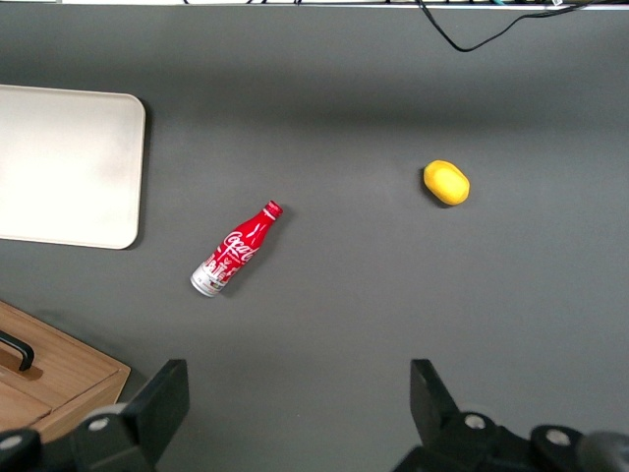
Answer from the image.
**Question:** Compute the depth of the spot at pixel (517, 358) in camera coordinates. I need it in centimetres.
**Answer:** 64.6 centimetres.

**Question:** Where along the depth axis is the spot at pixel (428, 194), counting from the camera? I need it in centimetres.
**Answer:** 64.2 centimetres.

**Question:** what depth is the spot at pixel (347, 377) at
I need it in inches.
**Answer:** 25.9 inches.

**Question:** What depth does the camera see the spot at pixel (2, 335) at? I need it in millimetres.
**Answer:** 564 millimetres.

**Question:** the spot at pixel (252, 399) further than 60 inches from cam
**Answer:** No.

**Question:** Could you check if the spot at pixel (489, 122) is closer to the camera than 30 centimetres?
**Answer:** No.

